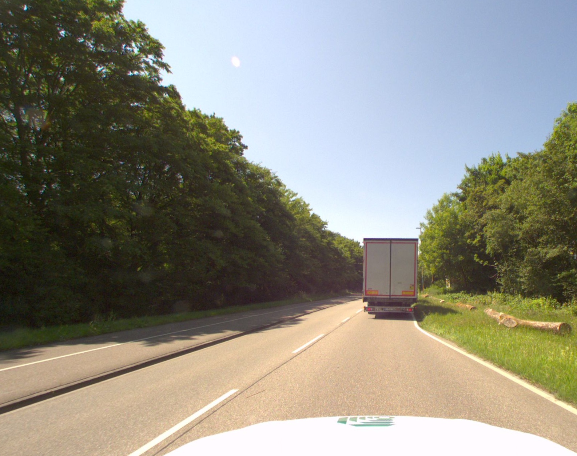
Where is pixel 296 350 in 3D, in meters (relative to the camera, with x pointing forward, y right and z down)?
(8.26, 0.22, 2.87)

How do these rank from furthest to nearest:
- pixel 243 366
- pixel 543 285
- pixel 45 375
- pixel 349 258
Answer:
pixel 349 258, pixel 543 285, pixel 45 375, pixel 243 366

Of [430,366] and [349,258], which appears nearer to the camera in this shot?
[430,366]

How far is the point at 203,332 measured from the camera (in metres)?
13.3

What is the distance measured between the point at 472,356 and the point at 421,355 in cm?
105

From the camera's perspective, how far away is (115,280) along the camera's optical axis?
21.1m

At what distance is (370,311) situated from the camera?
15.6 metres

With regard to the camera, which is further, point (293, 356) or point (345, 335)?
point (345, 335)

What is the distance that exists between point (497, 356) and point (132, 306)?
20.0m

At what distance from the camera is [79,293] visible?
1993cm

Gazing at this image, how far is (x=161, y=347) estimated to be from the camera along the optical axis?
10429mm

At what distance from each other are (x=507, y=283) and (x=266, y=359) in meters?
25.9

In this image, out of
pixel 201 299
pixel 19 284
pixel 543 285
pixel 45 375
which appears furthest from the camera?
pixel 201 299

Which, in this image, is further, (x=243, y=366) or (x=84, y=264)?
(x=84, y=264)

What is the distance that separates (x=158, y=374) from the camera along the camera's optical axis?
7.43m

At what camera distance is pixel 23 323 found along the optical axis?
17012mm

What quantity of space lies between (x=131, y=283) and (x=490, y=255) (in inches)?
1117

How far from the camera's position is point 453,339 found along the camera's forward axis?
8.37 metres

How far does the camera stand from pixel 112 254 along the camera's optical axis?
2202 cm

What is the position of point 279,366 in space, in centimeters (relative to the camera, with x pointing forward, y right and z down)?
(661, -15, 258)

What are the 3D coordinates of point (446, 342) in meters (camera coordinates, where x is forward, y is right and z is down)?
(8.32, 4.12, 2.90)

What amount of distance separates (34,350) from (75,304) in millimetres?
7564

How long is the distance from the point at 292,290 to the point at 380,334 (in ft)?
123
